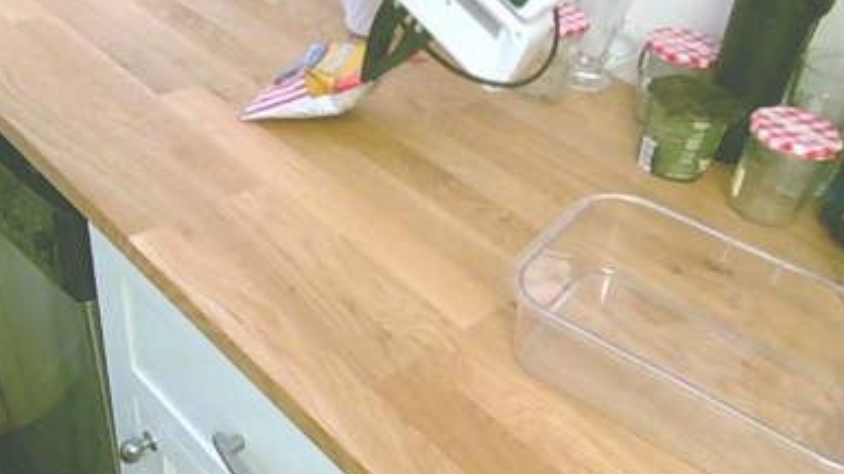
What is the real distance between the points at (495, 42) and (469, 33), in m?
0.024
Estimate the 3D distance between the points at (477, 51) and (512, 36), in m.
0.041
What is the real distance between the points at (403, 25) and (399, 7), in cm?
1.5
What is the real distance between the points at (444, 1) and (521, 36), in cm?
7.3
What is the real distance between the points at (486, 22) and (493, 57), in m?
0.027
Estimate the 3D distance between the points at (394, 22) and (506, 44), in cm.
11.3
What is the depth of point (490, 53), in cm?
66.3
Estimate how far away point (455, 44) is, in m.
0.679
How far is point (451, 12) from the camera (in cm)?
66.7
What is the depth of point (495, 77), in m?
0.669
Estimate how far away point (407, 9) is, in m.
0.700
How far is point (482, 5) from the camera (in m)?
0.650
